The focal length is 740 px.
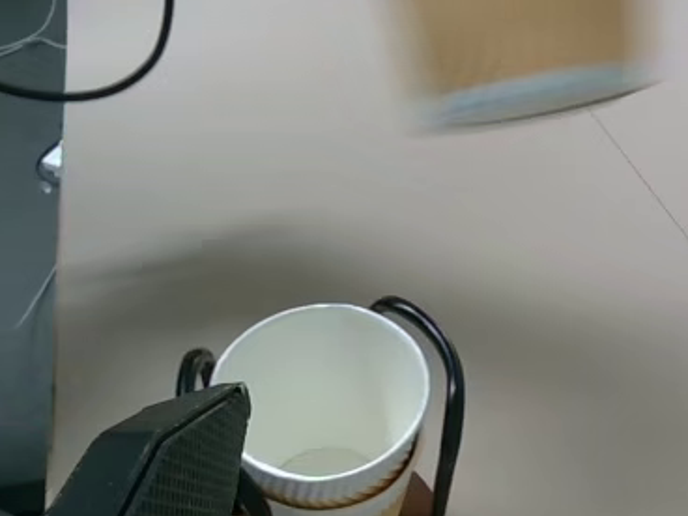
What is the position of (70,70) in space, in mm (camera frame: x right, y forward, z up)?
(-199, 584, 136)

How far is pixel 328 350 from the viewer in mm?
274

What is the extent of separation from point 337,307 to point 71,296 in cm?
22.3

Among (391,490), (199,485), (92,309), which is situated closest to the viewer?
(199,485)

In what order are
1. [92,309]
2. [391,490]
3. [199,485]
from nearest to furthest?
[199,485]
[391,490]
[92,309]

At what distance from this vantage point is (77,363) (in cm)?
39.4

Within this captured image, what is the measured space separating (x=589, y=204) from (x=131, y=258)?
0.294m

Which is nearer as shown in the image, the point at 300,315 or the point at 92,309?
the point at 300,315

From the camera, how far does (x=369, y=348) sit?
267mm

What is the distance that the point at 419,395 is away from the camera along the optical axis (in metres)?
0.246

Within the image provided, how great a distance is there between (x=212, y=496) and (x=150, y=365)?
0.317 meters

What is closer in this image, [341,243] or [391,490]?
[391,490]

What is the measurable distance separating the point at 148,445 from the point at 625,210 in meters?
0.466

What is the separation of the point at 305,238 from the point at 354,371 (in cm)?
19.0

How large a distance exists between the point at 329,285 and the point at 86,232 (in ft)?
0.497

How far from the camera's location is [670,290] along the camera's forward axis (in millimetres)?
435

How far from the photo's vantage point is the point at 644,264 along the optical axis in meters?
0.450

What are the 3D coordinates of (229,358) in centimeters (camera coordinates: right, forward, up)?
(-3.8, 25.1, -3.4)

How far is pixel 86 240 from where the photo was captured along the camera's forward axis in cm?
46.0

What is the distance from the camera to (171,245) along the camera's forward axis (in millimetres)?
455

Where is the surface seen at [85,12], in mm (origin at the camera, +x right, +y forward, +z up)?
(-204, 638, 194)

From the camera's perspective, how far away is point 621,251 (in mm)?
458
